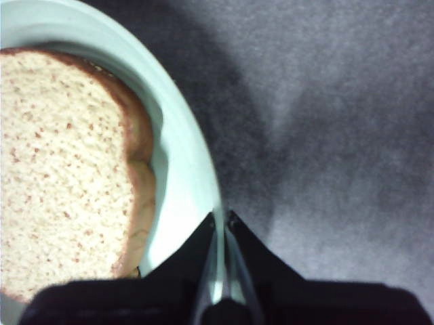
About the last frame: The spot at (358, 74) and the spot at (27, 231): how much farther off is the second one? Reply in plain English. That's about 51 millimeters.
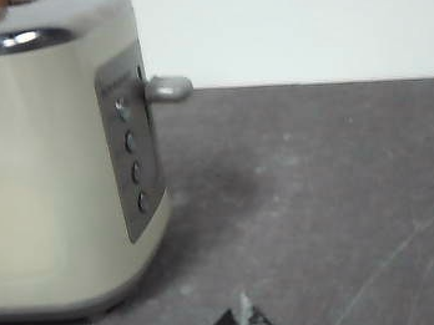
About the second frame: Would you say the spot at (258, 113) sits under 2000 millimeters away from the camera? yes
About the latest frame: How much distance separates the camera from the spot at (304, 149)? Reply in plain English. Depth: 559 millimeters.
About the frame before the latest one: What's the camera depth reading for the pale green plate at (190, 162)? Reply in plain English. It's roughly 140 millimeters from the lens.
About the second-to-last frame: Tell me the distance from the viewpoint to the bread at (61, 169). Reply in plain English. The camera is 148 millimeters from the bread at (61, 169).
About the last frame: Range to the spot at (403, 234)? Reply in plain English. It's about 399 millimeters away.
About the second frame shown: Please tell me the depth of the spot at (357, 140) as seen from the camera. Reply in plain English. Roughly 567 millimeters from the viewpoint.
